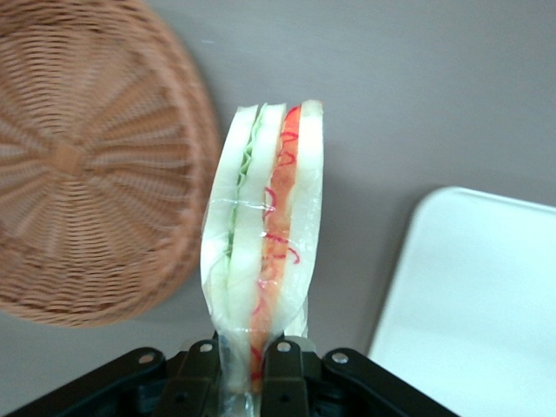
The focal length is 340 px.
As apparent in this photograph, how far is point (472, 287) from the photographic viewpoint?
1.048 feet

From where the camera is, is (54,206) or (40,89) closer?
(40,89)

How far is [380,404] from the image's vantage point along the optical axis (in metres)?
0.089

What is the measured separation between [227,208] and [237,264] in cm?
2.6

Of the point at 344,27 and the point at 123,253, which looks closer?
the point at 344,27

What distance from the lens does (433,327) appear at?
0.333 metres

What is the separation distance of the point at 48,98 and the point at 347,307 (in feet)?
1.095

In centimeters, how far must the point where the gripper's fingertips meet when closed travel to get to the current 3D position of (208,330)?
21.2

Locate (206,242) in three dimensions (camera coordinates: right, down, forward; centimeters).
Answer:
(-3.1, 1.2, 14.0)

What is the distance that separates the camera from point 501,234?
0.305m

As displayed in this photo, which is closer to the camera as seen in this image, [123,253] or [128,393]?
[128,393]

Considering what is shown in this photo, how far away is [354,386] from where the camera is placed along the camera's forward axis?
0.097 metres

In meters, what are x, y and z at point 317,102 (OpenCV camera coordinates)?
(0.020, -0.059, 0.180)

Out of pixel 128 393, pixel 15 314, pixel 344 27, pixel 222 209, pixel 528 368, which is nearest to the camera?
pixel 128 393

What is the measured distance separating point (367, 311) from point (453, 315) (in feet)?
0.272

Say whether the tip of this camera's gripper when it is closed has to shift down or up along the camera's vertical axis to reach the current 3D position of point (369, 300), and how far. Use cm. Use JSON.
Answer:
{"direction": "down", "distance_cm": 3.3}

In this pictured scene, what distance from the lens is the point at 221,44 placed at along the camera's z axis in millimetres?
281

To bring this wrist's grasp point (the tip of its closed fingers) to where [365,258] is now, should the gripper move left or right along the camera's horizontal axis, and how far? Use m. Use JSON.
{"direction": "right", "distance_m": 0.093}

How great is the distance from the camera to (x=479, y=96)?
0.915 feet

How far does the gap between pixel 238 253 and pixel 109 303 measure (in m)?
0.224

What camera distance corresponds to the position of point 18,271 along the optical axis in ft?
1.036

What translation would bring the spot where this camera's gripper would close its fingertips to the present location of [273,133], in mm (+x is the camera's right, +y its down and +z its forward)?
(9, -92, 6)

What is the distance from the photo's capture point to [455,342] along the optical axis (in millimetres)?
335

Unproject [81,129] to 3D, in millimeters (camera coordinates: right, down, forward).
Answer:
(-175, -73, 294)

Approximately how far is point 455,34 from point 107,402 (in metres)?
0.324

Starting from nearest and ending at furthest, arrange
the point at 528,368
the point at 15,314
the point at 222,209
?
the point at 222,209
the point at 15,314
the point at 528,368

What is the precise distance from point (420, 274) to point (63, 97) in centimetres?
35.8
